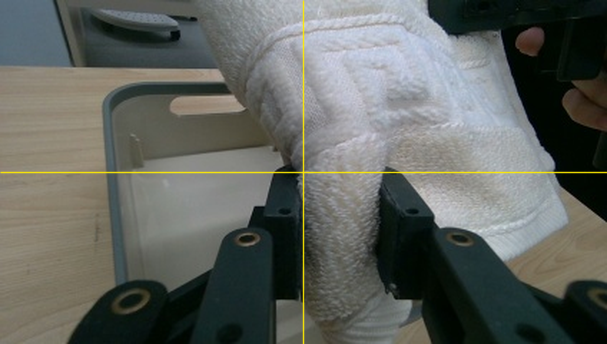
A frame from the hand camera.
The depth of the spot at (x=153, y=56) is 155.0 cm.
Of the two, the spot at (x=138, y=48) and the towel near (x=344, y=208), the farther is the spot at (x=138, y=48).
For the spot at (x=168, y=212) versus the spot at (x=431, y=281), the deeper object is the spot at (x=168, y=212).
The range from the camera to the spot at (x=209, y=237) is 28.4 cm.
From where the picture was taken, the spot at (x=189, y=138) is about 33.6 cm away.
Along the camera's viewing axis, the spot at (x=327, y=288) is 8.8 cm out.
